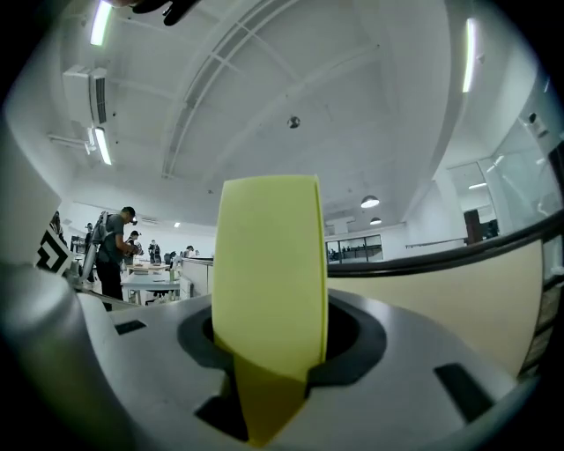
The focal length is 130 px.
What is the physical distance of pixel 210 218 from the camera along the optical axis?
4423 millimetres

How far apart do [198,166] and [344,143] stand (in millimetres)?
3985

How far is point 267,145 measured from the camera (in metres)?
2.905

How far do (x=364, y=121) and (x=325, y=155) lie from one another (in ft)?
4.141

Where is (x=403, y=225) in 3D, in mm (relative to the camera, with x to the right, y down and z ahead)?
(5864, 151, 5177)

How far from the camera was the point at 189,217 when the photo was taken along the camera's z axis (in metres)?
3.947

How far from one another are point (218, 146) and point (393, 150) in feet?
14.647

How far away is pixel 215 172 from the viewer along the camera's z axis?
3.685 metres

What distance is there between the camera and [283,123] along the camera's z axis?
232.6cm

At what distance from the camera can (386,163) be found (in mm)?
3145

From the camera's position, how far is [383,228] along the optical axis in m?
5.618

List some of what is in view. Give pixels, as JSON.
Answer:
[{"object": "sheet", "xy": [269, 265]}]

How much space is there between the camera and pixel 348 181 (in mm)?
4131

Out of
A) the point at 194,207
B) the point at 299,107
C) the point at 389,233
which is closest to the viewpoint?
the point at 299,107

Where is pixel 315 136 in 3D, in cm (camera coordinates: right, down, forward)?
(72.3, -192.4, 263.4)

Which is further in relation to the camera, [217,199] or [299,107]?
[217,199]

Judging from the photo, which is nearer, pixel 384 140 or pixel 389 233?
pixel 384 140

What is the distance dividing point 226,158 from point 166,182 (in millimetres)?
2265
